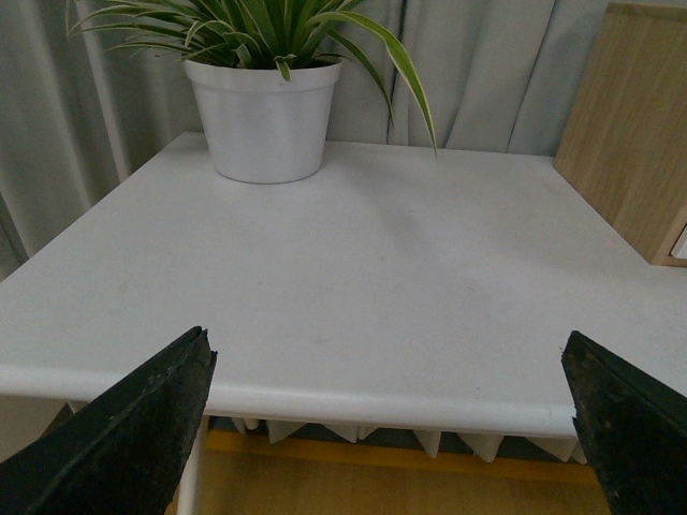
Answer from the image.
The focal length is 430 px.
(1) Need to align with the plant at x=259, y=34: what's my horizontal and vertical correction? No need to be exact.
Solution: Left: 0.09 metres / up: 0.06 metres
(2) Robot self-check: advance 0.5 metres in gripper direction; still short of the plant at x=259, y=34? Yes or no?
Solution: No
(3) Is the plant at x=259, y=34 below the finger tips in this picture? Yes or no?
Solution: No
